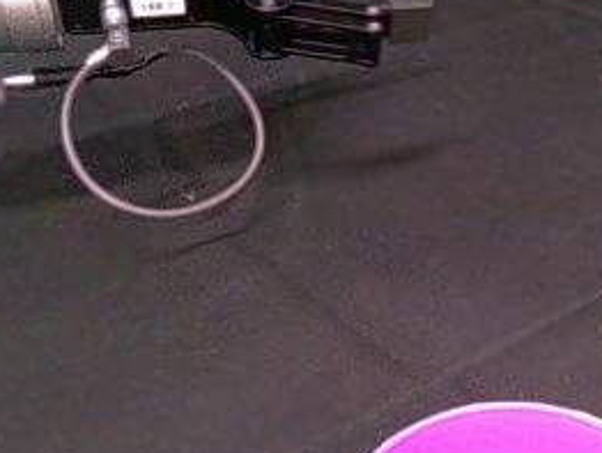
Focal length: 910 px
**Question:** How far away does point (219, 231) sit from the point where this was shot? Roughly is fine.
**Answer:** ~428 mm

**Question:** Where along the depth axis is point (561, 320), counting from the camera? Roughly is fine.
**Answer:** ~339 mm

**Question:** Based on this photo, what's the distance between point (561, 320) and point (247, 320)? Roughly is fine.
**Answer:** ~124 mm

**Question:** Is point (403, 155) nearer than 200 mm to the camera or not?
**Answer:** no

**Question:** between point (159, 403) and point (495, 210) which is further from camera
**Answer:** point (495, 210)

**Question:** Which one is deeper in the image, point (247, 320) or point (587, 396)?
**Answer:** point (247, 320)

